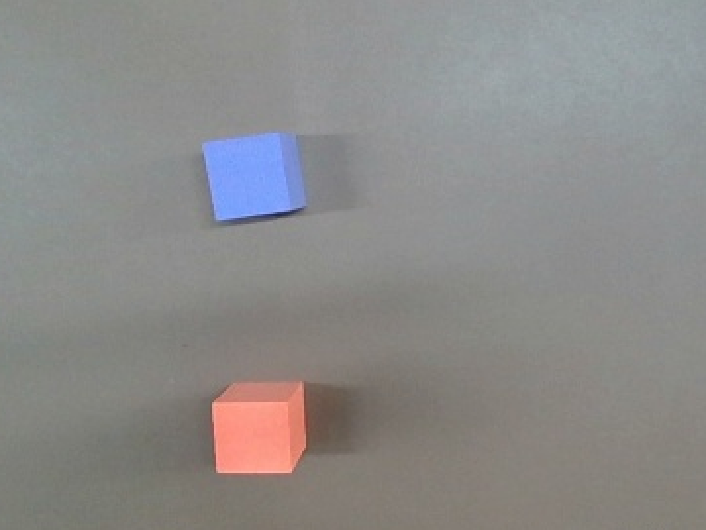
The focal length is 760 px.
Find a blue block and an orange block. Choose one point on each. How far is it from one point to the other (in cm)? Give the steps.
Blue block: at (255, 171), depth: about 58.3 cm
Orange block: at (259, 417), depth: about 61.1 cm
Gap across the image: about 19.4 cm
Depth gap = 61.1 - 58.3 = 2.8 cm
Distance = sqrt(gap across the image^2 + depth gap^2) = sqrt(19.4^2 + 2.8^2) = 19.6 cm
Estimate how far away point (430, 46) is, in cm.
61.8
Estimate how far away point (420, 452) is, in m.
0.677
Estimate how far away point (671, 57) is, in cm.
61.5
